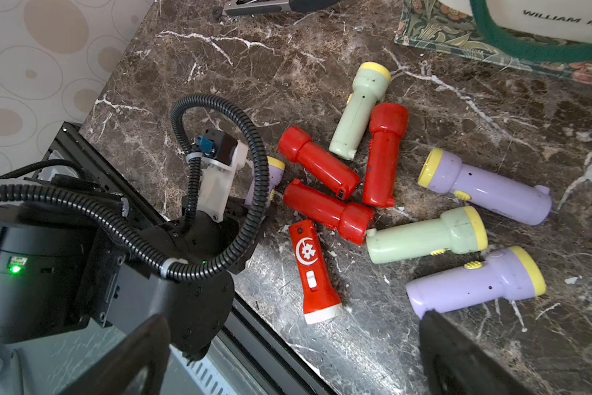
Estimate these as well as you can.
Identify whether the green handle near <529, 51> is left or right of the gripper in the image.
Right
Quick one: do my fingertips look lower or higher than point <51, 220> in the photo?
Lower
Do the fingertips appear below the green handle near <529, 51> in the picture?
Yes
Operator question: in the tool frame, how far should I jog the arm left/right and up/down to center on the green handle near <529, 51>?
Right by 21.0 cm, then up by 8.2 cm
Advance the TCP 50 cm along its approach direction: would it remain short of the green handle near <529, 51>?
No
